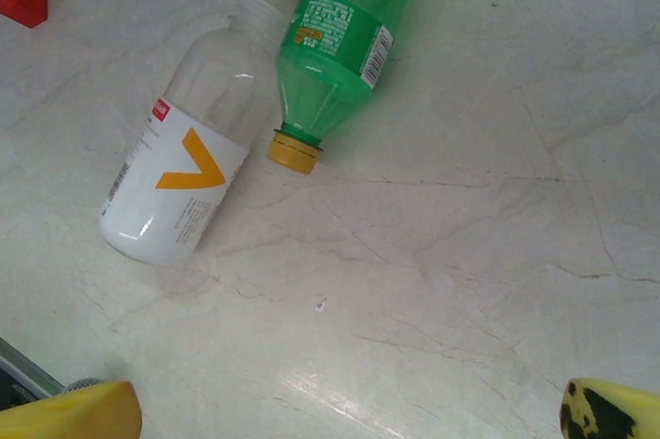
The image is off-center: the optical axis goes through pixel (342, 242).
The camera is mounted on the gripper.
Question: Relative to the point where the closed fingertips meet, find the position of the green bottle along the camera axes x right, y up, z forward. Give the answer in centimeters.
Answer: (-0.7, 14.0, 13.5)

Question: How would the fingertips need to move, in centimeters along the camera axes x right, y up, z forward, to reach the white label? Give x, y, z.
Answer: (-10.2, 8.3, 17.0)

